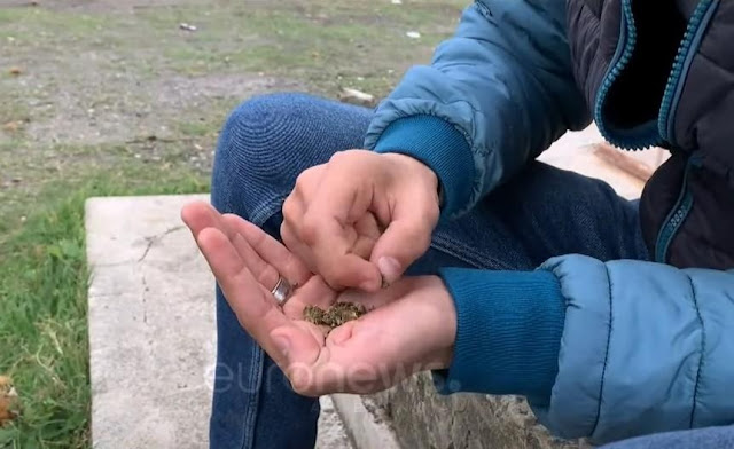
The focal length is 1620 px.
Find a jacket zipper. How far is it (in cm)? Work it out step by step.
Pixel: (674, 217)
Opposite edges: (657, 261), (696, 158)
Size in the image = sqrt((696 - 657)^2 + (261 - 158)^2) = 110 px
Physical size ≈ 8.0 cm
Distance from the camera = focal length * physical size / size in the image = 1620 * 8.0 / 110 = 117.8 cm
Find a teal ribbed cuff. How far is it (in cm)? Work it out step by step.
Pixel: (504, 332)
Opposite edges: (500, 393), (508, 272)
Size in the image = sqrt((508 - 500)^2 + (393 - 272)^2) = 121 px
Physical size ≈ 8.0 cm
Distance from the camera = focal length * physical size / size in the image = 1620 * 8.0 / 121 = 107.1 cm
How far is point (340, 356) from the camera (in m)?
1.030
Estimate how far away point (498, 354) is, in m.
1.064
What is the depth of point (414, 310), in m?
1.053
